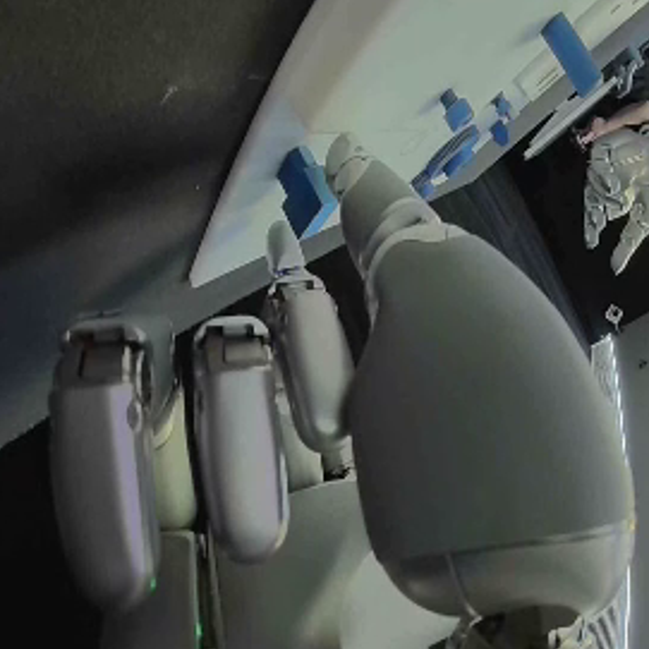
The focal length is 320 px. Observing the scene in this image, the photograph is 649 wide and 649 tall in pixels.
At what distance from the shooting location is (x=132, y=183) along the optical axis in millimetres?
90

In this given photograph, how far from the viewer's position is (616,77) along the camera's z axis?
0.885m

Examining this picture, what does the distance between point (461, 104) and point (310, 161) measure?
0.069 meters

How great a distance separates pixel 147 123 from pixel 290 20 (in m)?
0.046

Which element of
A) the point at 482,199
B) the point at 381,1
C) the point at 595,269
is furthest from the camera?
the point at 595,269

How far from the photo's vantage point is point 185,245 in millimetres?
145

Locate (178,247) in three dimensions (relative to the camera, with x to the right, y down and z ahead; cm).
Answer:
(-6.9, -2.7, 14.2)

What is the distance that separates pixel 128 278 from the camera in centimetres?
13.2

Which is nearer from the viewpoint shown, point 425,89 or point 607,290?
point 425,89

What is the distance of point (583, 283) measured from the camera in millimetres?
2025

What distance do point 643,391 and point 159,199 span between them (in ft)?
8.228

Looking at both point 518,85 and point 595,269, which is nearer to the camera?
point 518,85

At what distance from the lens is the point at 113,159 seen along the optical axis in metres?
0.077

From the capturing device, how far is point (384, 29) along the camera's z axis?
0.218 feet

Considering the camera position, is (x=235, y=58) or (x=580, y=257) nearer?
(x=235, y=58)

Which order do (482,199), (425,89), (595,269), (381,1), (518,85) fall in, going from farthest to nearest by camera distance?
(595,269) → (482,199) → (518,85) → (425,89) → (381,1)

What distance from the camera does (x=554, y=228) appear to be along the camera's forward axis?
6.729 ft

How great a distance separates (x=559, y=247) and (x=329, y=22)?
2.736 metres

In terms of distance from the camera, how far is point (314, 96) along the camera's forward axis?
3.30 inches

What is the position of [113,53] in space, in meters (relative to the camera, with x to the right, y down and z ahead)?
(-0.048, -0.045, 0.053)

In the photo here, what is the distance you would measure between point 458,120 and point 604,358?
2771mm

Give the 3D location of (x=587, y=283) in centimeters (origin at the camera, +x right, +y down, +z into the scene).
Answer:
(208.4, -22.5, 200.5)

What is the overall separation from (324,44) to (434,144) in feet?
0.630
